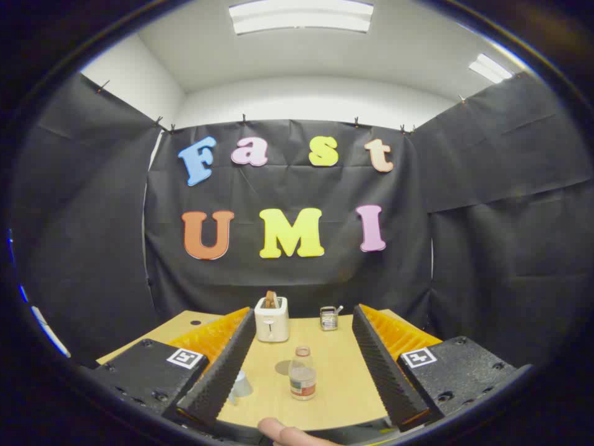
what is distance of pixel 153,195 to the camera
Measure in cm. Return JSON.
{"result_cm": 107.1}
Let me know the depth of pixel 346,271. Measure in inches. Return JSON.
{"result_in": 41.2}
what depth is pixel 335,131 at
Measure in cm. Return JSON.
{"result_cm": 128.1}
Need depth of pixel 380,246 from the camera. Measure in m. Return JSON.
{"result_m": 1.078}
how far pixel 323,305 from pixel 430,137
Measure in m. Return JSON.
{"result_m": 1.435}
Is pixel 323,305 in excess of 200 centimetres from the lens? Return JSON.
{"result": false}
